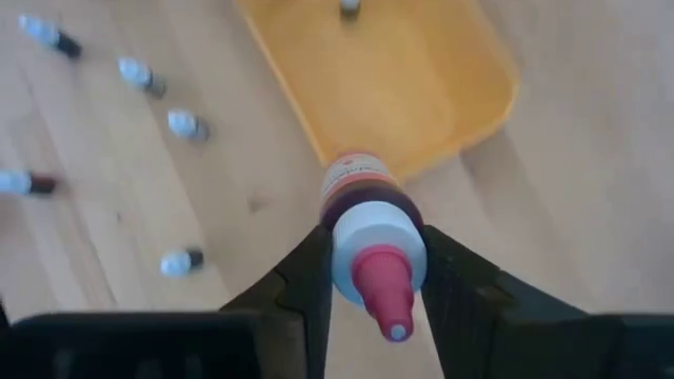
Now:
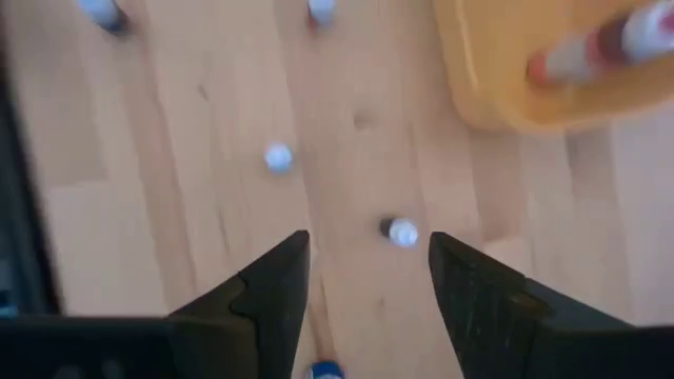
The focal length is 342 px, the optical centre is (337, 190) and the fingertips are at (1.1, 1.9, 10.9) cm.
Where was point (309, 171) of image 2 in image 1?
[218, 260]
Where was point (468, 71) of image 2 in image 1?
[315, 143]
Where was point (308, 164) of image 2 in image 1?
[216, 255]
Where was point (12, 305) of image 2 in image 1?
out of view
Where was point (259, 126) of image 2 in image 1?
[168, 233]
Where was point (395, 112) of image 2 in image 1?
[284, 186]
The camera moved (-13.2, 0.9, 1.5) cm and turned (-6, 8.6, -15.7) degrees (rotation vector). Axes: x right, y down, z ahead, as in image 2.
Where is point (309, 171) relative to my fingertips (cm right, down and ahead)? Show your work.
Match in image 1: (218, 260)
Lens distortion: small
With the camera's turn undone = (218, 260) rotated by (6, -8.6, 15.7) degrees = (148, 183)
Parallax in x = 148 − 309 = -161 px
Pixels from centre = 148 − 337 = -189 px
Depth = (focal length × move right − pixels from centre × move ahead) ÷ parallax = (342 × (-13.2) − (-189) × 1.5) ÷ (-161) = (-4514.4 − (-283.5)) ÷ (-161) = -4230.9 ÷ (-161) = 26.3 cm
Right of the camera = (x − centre x) × depth ÷ focal length = (309 − 337) × 26.3 ÷ 342 = -2.2 cm
Down from the camera = (y − centre y) × depth ÷ focal length = (171 − 190) × 26.3 ÷ 342 = -1.5 cm
From the fingertips = (right, down, depth) − fingertips = (-2.2, -1.5, 26.3) − (1.1, 1.9, 10.9) = (-3.3, -3.4, 15.4) cm
Would the fingertips close on that exact spot? no
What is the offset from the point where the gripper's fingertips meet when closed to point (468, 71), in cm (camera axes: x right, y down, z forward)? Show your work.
Match in image 1: (315, 143)
Lens distortion: small
With the camera's turn undone = (315, 143) rotated by (6, -8.6, 15.7) degrees = (281, 93)
Parallax in x = 281 − 468 = -187 px
Pixels from centre = 281 − 337 = -56 px
Depth = (focal length × move right − pixels from centre × move ahead) ÷ parallax = (342 × (-13.2) − (-56) × 1.5) ÷ (-187) = (-4514.4 − (-84)) ÷ (-187) = -4430.4 ÷ (-187) = 23.7 cm
Right of the camera = (x − centre x) × depth ÷ focal length = (468 − 337) × 23.7 ÷ 342 = 9.1 cm
Down from the camera = (y − centre y) × depth ÷ focal length = (71 − 190) × 23.7 ÷ 342 = -8.2 cm
From the fingertips = (right, down, depth) − fingertips = (9.1, -8.2, 23.7) − (1.1, 1.9, 10.9) = (8.0, -10.1, 12.8) cm
Would the fingertips close on that exact spot? no
